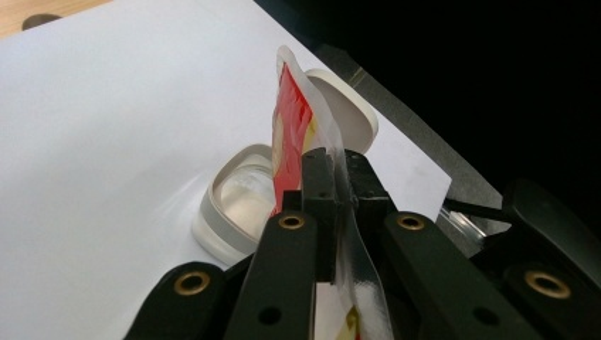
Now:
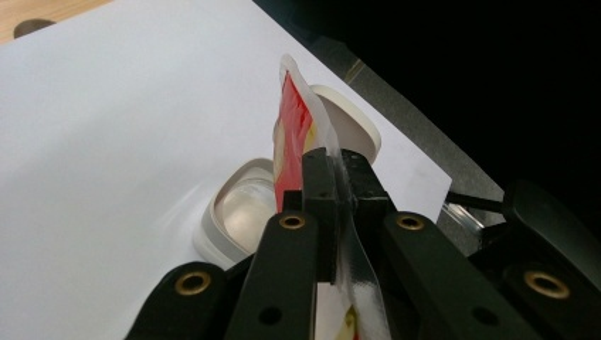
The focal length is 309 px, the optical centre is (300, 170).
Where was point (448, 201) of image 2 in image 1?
[450, 209]
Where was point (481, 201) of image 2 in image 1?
[483, 210]
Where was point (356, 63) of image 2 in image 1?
[358, 71]
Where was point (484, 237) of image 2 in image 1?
[485, 244]
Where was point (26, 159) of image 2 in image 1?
[28, 144]
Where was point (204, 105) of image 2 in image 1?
[206, 99]
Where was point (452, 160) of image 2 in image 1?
[454, 168]
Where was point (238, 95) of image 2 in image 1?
[240, 91]
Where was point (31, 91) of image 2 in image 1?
[37, 80]
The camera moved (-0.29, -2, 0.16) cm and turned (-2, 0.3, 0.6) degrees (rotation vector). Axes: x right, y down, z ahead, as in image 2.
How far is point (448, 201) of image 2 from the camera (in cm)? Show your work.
Same point in image 1: (450, 209)
Lens distortion: small
Without the rotation = (450, 209) rotated by (2, -0.3, -0.6) degrees = (448, 196)
Disparity in y = 196 − 201 = -5 px, too small to triangulate
Depth by eye ≈ 139.3 cm
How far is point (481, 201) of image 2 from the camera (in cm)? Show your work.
Same point in image 1: (483, 210)
Lens distortion: small
Without the rotation = (483, 210) rotated by (2, -0.3, -0.6) degrees = (480, 197)
Disparity in y = 197 − 201 = -4 px, too small to triangulate
Depth by eye ≈ 131.0 cm
